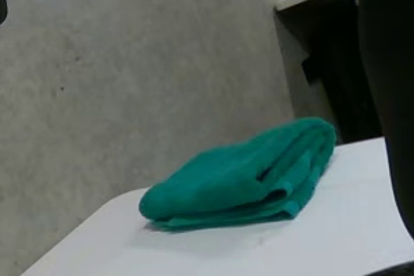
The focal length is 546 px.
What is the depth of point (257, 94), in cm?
148.9
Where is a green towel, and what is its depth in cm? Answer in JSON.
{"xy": [244, 176], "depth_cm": 58.1}
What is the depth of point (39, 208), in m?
0.849
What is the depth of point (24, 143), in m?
0.843
